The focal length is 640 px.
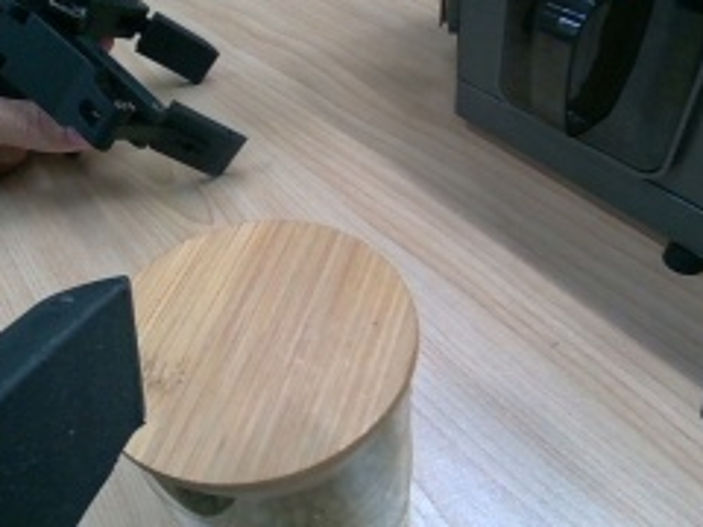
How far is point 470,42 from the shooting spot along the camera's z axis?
0.226 m

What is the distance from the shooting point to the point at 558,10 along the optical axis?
0.556 ft

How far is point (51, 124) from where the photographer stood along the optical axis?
224mm

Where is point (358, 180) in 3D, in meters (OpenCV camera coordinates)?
(0.003, -0.031, 0.241)

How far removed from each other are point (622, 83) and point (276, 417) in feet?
0.483

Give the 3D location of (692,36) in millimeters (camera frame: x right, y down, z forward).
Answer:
(87, -58, 159)

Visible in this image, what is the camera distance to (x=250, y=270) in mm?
114

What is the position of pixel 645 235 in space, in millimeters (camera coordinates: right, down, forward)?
(98, -9, 209)

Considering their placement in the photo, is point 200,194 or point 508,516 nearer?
point 508,516

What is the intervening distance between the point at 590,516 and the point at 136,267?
0.156m

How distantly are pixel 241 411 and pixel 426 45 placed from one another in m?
0.260

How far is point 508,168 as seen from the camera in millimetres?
239

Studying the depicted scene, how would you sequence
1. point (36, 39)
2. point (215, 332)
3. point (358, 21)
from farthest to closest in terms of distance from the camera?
point (358, 21) > point (36, 39) > point (215, 332)

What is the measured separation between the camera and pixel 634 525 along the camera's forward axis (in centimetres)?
14.4

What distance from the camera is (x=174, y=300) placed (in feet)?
0.361

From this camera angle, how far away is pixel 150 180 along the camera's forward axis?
0.822ft

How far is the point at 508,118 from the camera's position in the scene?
0.756 ft

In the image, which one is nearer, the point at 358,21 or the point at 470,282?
the point at 470,282

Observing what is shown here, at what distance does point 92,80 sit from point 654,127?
0.172 meters

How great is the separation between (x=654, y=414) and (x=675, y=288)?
0.155 ft

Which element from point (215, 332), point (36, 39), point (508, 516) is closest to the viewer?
point (215, 332)

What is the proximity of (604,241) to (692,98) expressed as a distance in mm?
57

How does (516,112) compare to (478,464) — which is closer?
(478,464)
